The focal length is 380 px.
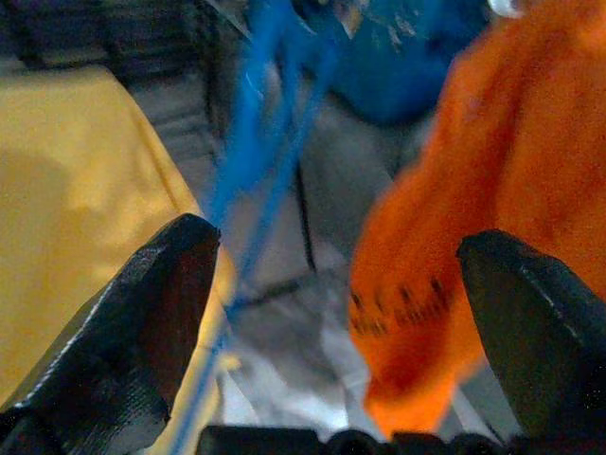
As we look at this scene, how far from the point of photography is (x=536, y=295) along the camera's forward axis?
0.237 ft

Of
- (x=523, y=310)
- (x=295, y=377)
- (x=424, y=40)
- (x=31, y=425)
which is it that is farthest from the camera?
(x=295, y=377)

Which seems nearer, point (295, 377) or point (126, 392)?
point (126, 392)

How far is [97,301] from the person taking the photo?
0.065m

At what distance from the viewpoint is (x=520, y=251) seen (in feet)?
0.275

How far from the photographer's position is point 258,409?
2.496 ft

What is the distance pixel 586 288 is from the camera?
0.071 metres

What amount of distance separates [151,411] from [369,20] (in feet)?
2.042

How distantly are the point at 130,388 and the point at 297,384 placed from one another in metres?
0.787

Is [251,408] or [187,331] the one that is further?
[251,408]

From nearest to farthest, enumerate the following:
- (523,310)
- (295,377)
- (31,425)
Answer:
(31,425) → (523,310) → (295,377)

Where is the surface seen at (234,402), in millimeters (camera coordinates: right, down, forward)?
(-133, 344, 740)

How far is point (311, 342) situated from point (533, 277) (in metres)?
0.805

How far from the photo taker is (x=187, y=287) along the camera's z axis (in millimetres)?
81

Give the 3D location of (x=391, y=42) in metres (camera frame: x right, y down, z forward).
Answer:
(0.130, -0.267, 0.564)

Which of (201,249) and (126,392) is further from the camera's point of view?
(201,249)

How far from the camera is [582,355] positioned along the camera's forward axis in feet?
0.209

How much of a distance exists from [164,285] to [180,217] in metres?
0.032

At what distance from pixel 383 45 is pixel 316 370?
62.6cm

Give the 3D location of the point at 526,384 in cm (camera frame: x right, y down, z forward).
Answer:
(4.4, 3.2, 7.6)

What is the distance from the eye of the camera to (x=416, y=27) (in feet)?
1.790

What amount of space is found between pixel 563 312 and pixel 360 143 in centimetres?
60.6

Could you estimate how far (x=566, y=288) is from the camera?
70mm
